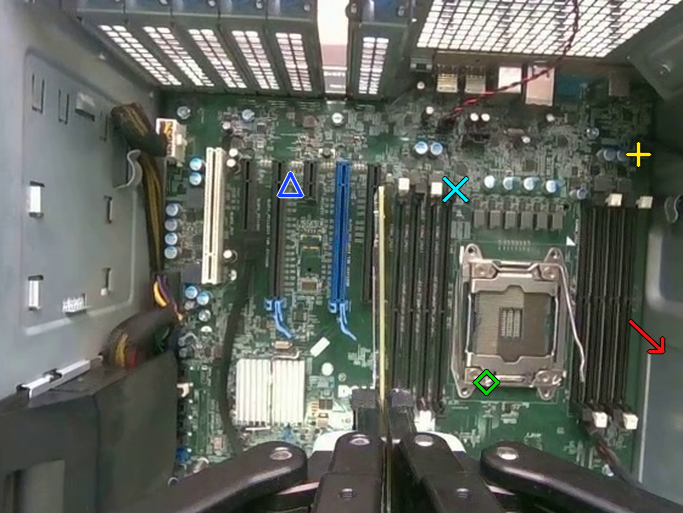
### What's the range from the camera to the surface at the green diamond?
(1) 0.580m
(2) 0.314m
2

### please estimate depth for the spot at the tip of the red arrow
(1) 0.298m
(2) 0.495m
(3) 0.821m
1

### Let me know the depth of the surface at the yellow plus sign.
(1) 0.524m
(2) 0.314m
2

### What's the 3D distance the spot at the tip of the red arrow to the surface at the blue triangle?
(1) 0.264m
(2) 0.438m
1

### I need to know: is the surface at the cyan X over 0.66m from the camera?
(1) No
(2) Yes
1

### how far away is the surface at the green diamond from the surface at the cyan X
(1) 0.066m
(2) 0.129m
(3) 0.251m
2

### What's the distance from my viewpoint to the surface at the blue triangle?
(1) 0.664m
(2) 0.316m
2

